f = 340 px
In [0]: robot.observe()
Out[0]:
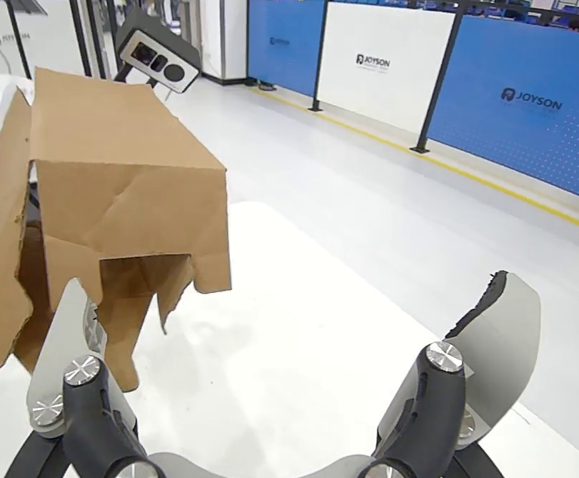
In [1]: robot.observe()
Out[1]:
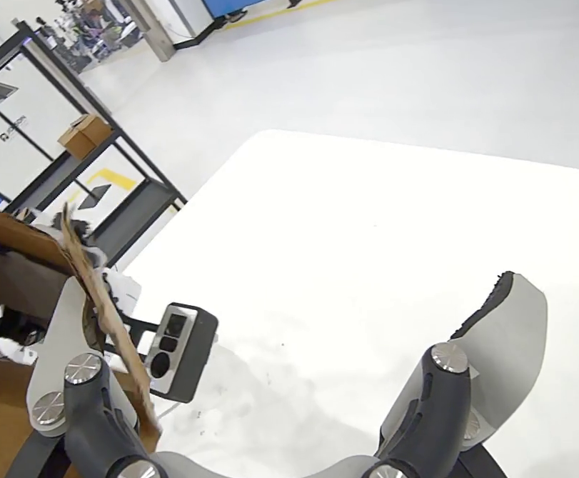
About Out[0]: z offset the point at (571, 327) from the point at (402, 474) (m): 1.46
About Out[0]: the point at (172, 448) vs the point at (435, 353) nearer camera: point at (435, 353)
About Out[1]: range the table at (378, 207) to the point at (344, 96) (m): 1.78
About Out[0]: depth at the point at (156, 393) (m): 0.40
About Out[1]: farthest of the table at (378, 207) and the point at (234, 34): point at (234, 34)
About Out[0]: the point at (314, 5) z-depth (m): 3.58
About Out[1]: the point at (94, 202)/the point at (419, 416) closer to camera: point at (419, 416)
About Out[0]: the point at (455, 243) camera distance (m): 1.99
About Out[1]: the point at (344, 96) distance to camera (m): 2.03
